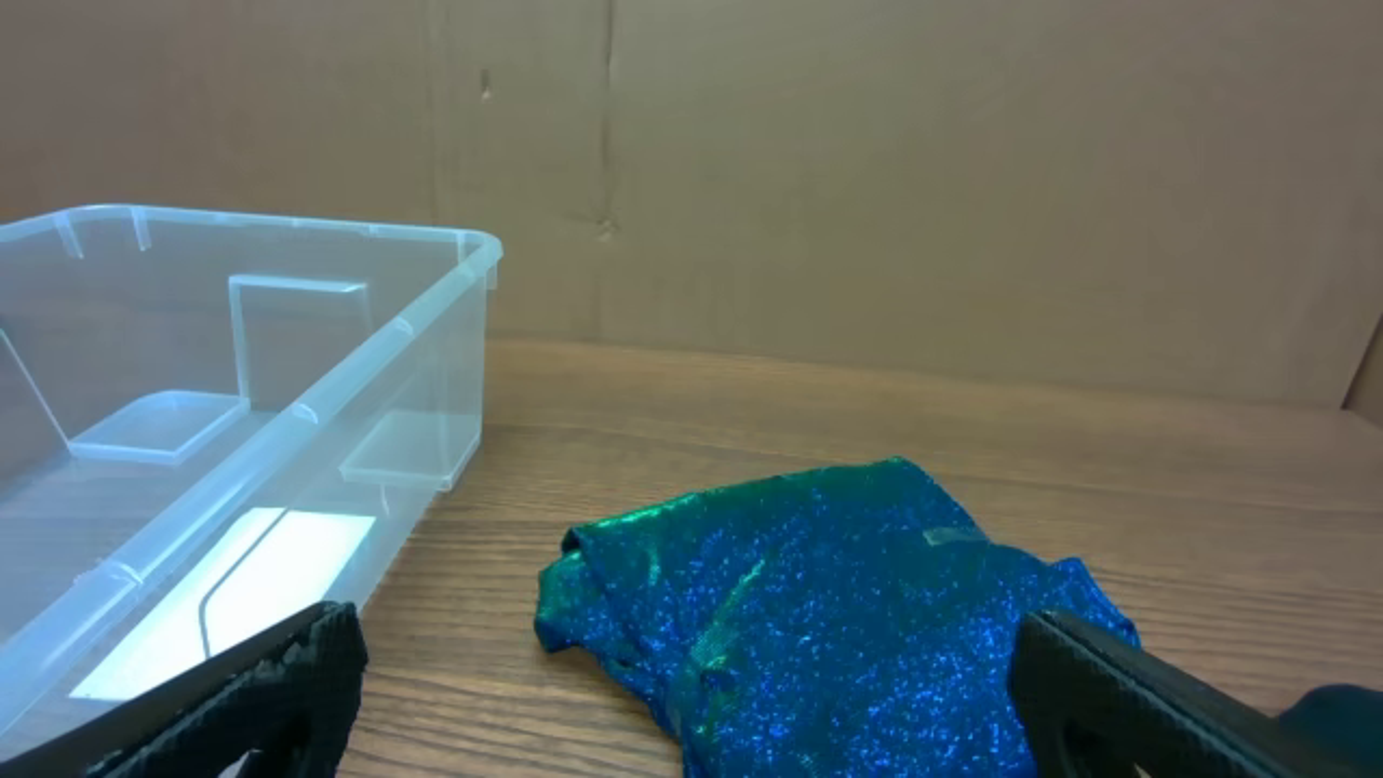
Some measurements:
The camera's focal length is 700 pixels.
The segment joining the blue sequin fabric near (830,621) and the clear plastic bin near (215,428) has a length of 42 centimetres.
